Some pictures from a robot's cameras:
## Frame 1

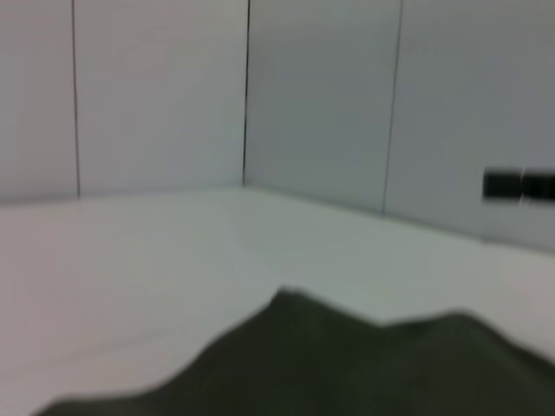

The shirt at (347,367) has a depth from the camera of 367 mm.
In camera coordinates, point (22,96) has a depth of 861 mm.
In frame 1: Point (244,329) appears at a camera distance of 423 mm.
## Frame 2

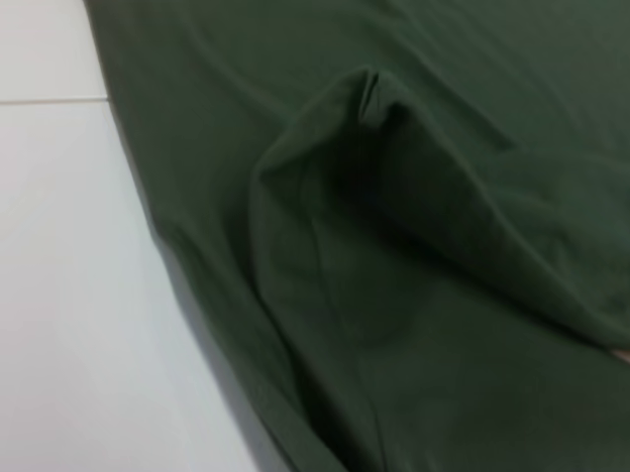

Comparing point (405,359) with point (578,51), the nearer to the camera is point (405,359).
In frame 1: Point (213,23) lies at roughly 1084 mm from the camera.
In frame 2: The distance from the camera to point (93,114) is 293 mm.
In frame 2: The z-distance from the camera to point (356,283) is 271 mm.
